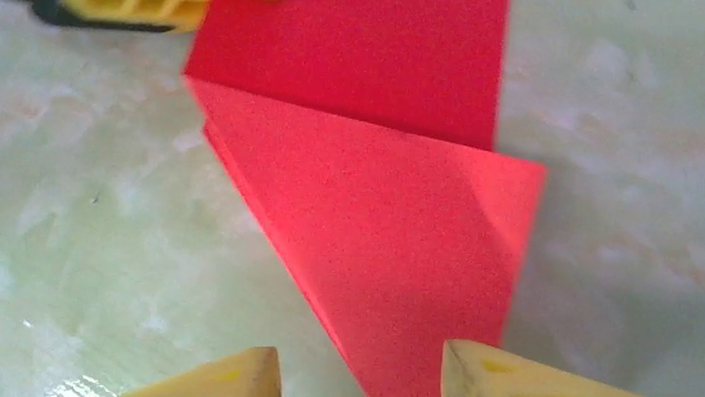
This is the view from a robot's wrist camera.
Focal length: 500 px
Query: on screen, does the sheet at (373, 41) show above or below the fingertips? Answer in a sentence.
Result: In the picture, the sheet at (373, 41) is above the fingertips.
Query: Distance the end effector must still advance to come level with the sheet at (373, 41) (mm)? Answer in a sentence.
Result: Looking down the gripper's axis, the fingertips are behind the sheet at (373, 41) by 98 millimetres.
